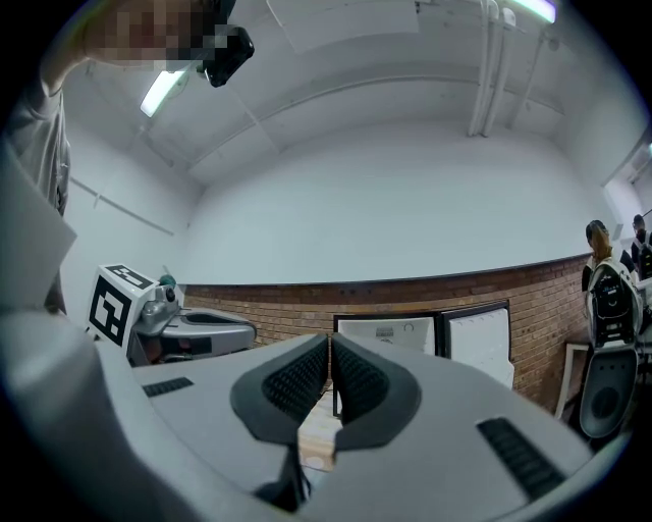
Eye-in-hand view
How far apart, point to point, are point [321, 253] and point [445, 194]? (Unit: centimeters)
99.9 cm

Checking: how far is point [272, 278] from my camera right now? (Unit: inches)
44.2 in

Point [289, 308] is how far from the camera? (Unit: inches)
45.5 in

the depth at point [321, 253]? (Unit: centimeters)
105.4 cm

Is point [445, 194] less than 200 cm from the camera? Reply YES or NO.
YES

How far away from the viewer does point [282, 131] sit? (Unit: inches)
57.7 in

